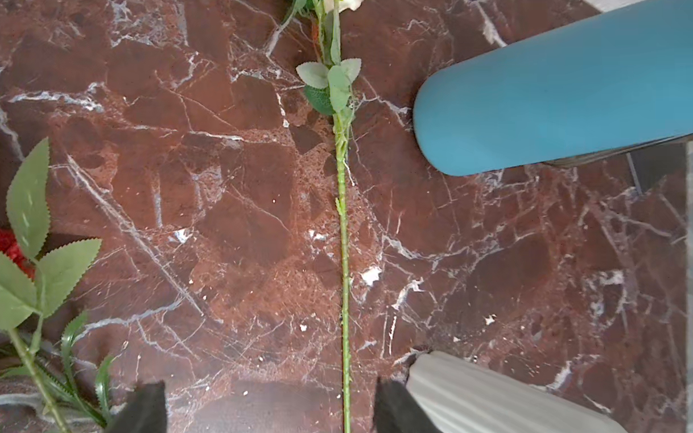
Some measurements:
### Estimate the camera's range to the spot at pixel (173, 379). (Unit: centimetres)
26.5 cm

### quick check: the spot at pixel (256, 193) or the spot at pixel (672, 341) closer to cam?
the spot at pixel (256, 193)

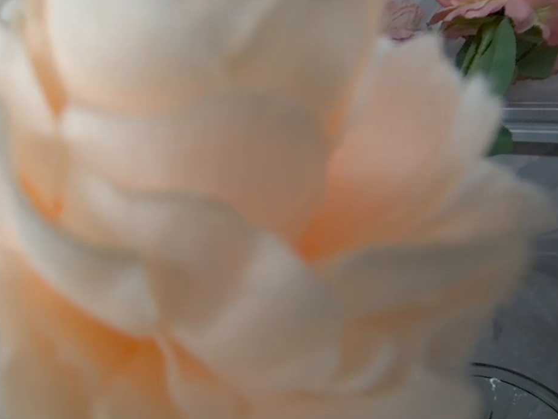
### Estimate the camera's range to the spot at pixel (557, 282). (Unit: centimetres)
55.1 cm

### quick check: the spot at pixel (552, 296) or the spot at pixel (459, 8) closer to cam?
the spot at pixel (459, 8)

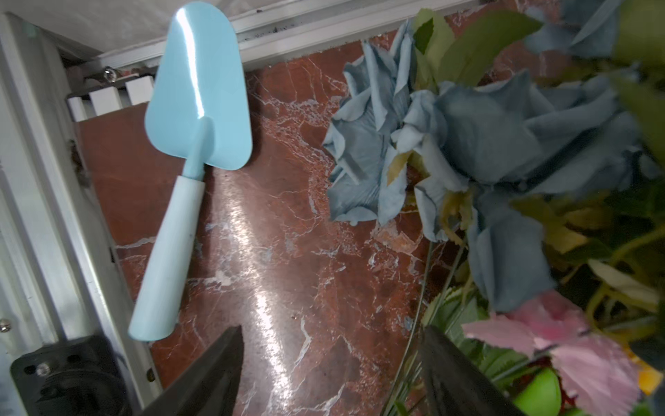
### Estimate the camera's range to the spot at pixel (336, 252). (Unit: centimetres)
17.7 cm

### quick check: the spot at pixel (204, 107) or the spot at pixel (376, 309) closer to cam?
the spot at pixel (204, 107)

